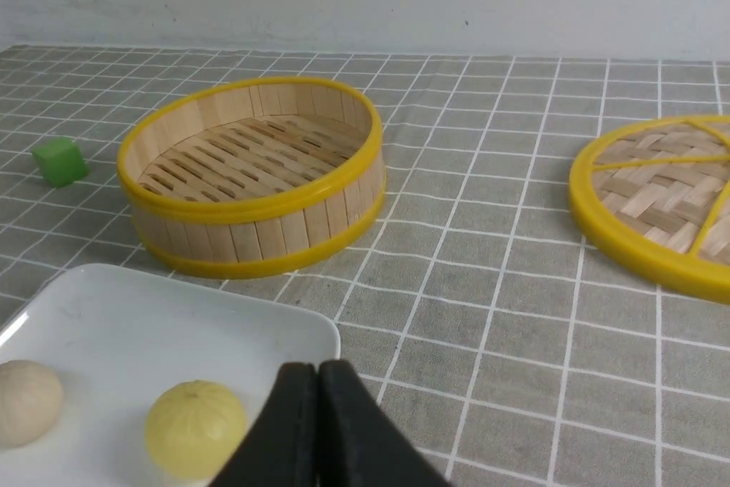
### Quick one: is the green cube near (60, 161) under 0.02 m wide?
no

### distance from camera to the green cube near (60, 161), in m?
0.631

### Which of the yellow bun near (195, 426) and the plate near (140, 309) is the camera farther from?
plate

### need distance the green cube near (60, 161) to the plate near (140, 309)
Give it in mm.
236

